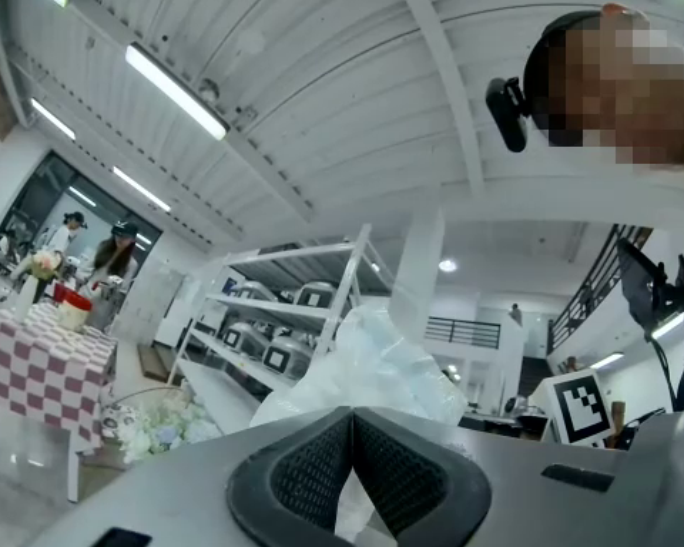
Identify the one closer to the camera: point [409, 335] or point [237, 141].
1) point [409, 335]
2) point [237, 141]
1
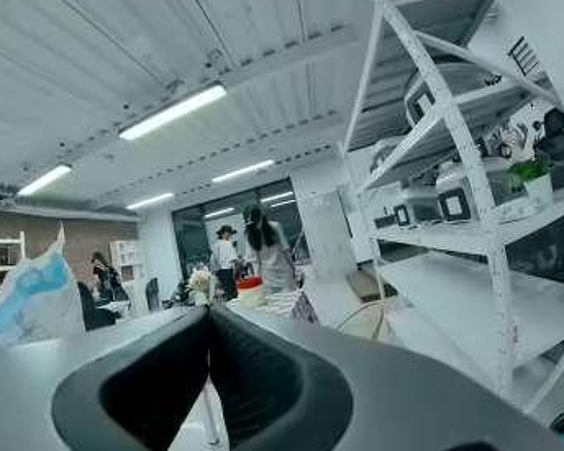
Identify the one closer to the camera: point [27, 156] or point [17, 235].
1) point [17, 235]
2) point [27, 156]
2
